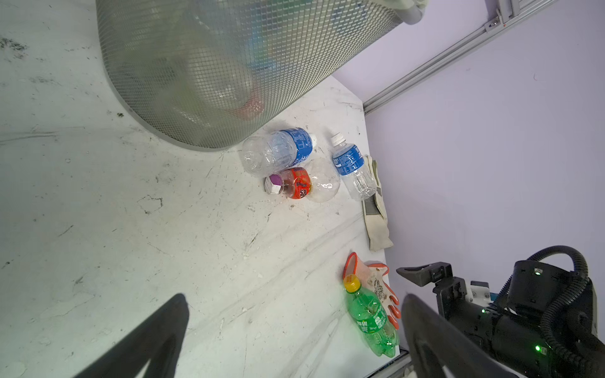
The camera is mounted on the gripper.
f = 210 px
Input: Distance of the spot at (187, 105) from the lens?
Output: 0.222 meters
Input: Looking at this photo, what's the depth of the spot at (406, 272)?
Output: 0.381 meters
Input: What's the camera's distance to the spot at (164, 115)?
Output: 0.245 meters
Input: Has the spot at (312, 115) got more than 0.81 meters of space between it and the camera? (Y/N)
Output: N
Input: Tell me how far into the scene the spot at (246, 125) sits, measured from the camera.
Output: 0.272 meters
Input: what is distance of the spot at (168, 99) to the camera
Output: 0.224 meters
